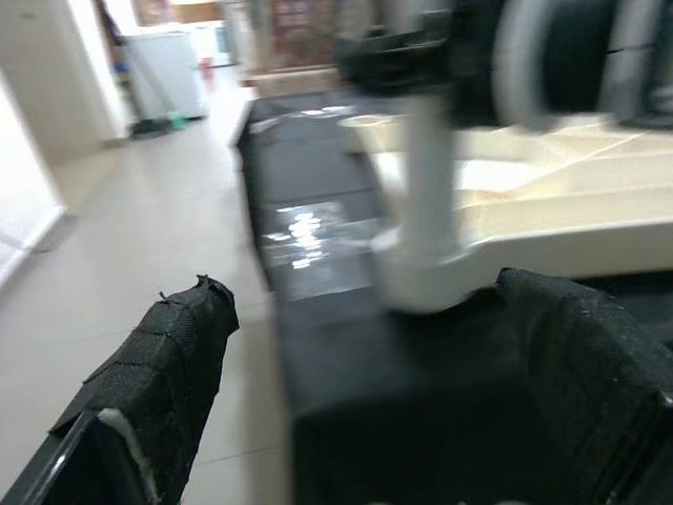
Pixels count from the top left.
Looking through the camera, the surface at (409, 93) is about 7.8 in away.
The z-distance from the camera to the surface at (198, 361) is 3.2 in.
Of the two, the surface at (611, 466) and the surface at (284, 181), the one nearest the camera is the surface at (611, 466).
Of the surface at (442, 24) and the surface at (475, 362), the one in front from the camera's view is the surface at (442, 24).
The surface at (447, 281) lies at roughly 10.2 in from the camera.
A straight line from the surface at (198, 361) to the surface at (409, 93) would be 6.3 in long.
